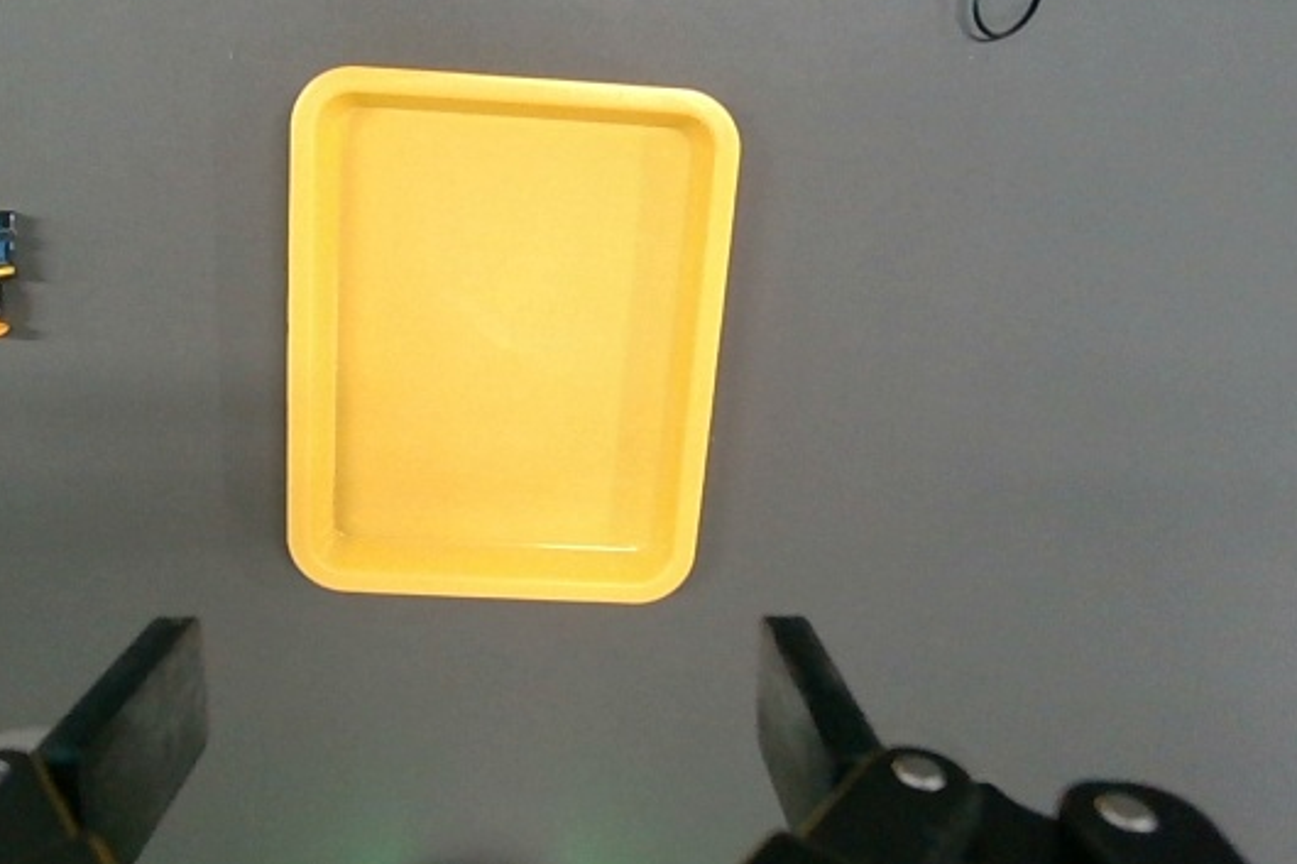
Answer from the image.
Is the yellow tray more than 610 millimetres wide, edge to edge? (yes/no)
no
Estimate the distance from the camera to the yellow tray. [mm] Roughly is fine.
approx. 610 millimetres
